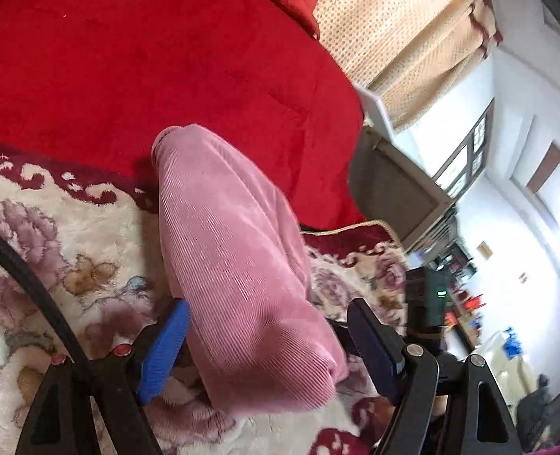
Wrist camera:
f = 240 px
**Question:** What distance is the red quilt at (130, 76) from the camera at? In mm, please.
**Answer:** 286 mm.

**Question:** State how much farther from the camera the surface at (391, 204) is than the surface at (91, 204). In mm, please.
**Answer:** 735 mm.

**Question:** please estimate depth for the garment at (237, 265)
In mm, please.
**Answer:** 159 mm.

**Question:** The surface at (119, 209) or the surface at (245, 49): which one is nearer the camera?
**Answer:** The surface at (119, 209).

